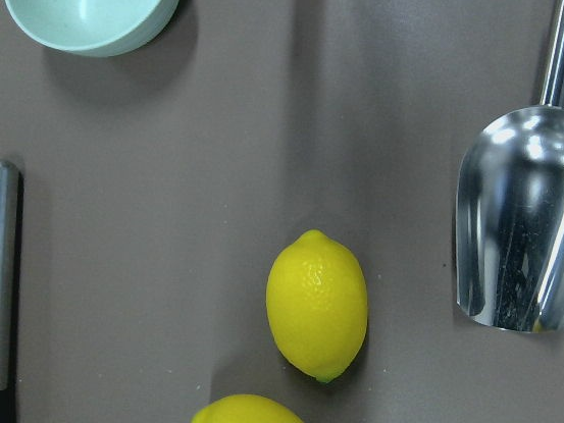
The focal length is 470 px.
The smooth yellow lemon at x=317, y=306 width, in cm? I'd estimate 7.1 cm.
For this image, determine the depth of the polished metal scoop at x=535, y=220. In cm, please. Its depth is about 30.3 cm.
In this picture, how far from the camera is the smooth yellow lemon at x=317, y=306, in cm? Maybe 27.5 cm.
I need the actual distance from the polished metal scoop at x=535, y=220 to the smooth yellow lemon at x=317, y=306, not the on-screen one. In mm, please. The distance is about 150 mm.
